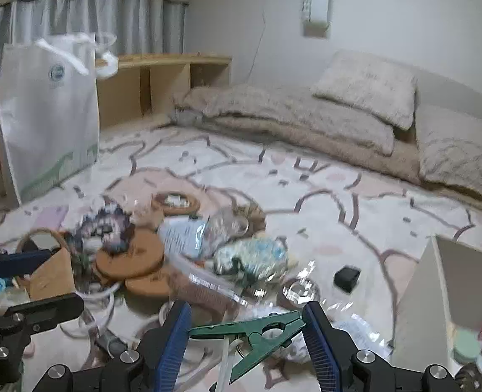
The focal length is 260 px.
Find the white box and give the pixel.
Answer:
(476, 284)

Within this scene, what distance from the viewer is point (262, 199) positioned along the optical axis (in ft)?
1.719

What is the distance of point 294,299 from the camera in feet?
0.825

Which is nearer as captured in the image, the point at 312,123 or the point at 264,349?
the point at 264,349

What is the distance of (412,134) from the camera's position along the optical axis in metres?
0.793

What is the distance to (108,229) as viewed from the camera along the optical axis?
33.9 cm

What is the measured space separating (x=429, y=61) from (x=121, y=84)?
134.1 centimetres

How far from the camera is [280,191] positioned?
21.86 inches

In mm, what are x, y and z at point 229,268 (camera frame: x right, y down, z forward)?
(-13, 80, 280)

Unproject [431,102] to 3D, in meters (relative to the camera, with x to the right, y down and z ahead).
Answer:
(0.823, -0.455, 0.866)

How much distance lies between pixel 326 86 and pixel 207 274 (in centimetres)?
85.2

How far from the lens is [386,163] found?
27.30 inches

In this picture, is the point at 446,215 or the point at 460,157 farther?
the point at 460,157

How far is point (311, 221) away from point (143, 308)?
12.26 inches

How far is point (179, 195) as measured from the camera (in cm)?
51.8

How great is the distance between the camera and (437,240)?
0.223 meters

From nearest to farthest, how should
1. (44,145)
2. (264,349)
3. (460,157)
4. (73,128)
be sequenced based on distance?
(264,349) → (44,145) → (73,128) → (460,157)

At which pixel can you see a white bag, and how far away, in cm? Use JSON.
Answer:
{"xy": [48, 120], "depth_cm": 43.4}

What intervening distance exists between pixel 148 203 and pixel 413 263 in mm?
495

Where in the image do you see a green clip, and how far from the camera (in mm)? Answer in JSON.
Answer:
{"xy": [256, 332], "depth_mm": 98}
